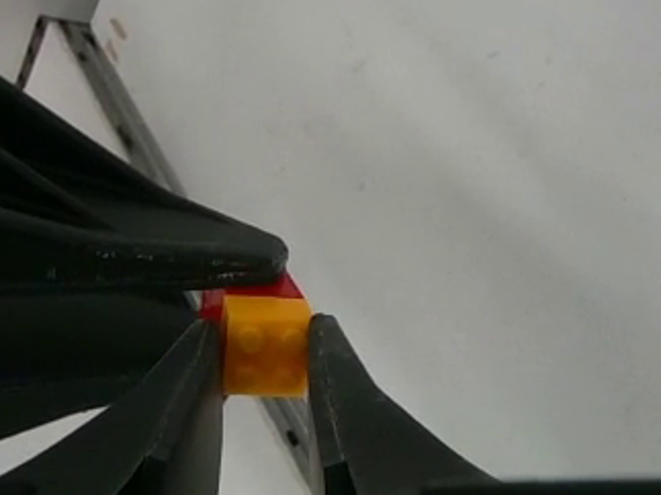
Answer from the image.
how far the spot at pixel (256, 350) from the spot at pixel (258, 264)
Report lengths in centimetres. Round it. Just the number.

2

At what distance from the camera does the spot at pixel (258, 264) appear (centimetres)? Round it. Just the number.

16

Tell me the distance from the viewpoint to the spot at pixel (256, 350). Report lengths in centimetres. Round it. Just the number.

14

Check whether the distance from the camera to the spot at pixel (84, 299) exceeds 30 centimetres.

no

Is the spot at pixel (490, 438) farther from the camera than the spot at pixel (219, 156), or is it the other way around?

spot at pixel (219, 156)

does the camera sit more than 90 centimetres from the spot at pixel (463, 430)

no

is the camera less than 80 centimetres away from the spot at pixel (492, 324)

yes

